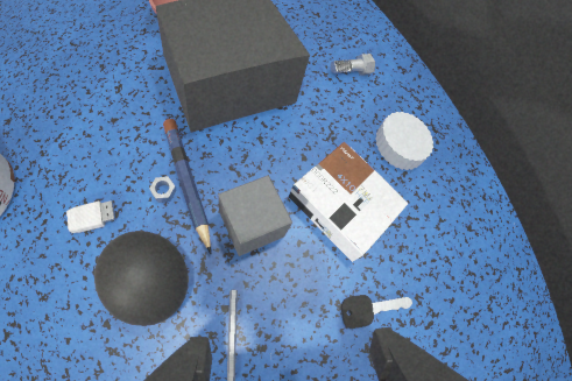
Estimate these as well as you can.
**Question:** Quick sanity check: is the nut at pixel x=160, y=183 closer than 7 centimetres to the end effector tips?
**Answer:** No.

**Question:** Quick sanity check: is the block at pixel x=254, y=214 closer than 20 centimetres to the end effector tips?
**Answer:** Yes.

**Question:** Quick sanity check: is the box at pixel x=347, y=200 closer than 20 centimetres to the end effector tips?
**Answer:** Yes.

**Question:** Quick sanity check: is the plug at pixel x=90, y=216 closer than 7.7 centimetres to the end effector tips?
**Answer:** No.

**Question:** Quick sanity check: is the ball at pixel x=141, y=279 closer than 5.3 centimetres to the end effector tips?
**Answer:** No.

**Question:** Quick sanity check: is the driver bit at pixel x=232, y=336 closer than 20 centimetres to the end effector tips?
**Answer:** Yes.

